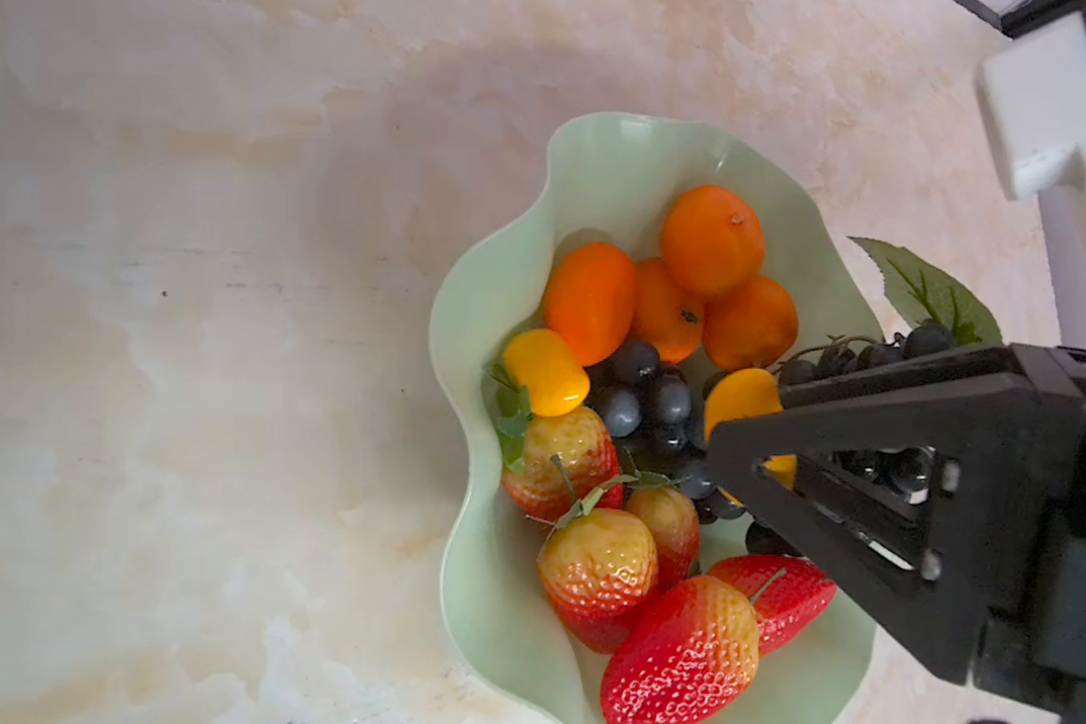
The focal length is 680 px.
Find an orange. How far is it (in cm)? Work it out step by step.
Position in the image: (712, 247)
Opposite edges: (687, 192), (734, 287)
Apparent span = √((734 - 687)² + (287 - 192)²) = 106 px
Real span ≈ 3.9 cm
Distance from the camera = focal length · real span / apparent span = 680 · 3.9 / 106 = 25.0 cm
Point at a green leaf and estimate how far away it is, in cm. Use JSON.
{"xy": [920, 289], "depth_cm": 27.4}
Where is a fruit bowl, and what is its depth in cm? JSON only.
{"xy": [624, 163], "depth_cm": 24.3}
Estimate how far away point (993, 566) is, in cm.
14.8
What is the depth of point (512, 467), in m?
0.222
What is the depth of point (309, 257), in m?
0.222
